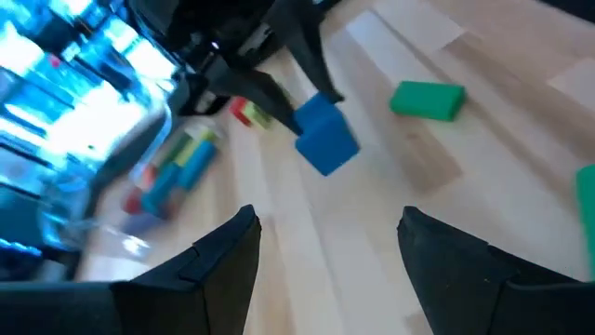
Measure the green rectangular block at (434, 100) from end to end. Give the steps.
True size ≈ 6.1 cm
Endpoints: (393, 95), (461, 104)
Size in pixels = √((461 - 393)² + (104 - 95)²) = 69 px
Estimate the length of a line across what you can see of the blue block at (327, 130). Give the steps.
True size ≈ 3.6 cm
Endpoints: (300, 152), (343, 118)
Size in pixels = √((343 - 300)² + (152 - 118)²) = 55 px
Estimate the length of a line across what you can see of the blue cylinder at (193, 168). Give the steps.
True size ≈ 7.7 cm
Endpoints: (181, 187), (211, 143)
Size in pixels = √((211 - 181)² + (187 - 143)²) = 53 px
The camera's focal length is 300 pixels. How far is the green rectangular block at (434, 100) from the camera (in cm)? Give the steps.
Distance = focal length × true size / size in pixels = 300 × 6.1 / 69 = 26.5 cm
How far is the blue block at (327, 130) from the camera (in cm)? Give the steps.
Distance = focal length × true size / size in pixels = 300 × 3.6 / 55 = 19.6 cm
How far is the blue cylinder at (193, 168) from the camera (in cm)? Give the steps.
Distance = focal length × true size / size in pixels = 300 × 7.7 / 53 = 43.6 cm
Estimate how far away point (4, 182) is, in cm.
306.9
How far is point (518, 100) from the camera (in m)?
0.235
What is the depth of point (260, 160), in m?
0.383
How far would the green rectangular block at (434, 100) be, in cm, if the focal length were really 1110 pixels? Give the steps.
Distance = focal length × true size / size in pixels = 1110 × 6.1 / 69 = 98.1 cm
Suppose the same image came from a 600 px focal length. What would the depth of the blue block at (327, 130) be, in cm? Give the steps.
Distance = focal length × true size / size in pixels = 600 × 3.6 / 55 = 39.3 cm
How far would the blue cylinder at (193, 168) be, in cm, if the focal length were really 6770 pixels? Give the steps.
Distance = focal length × true size / size in pixels = 6770 × 7.7 / 53 = 983.6 cm
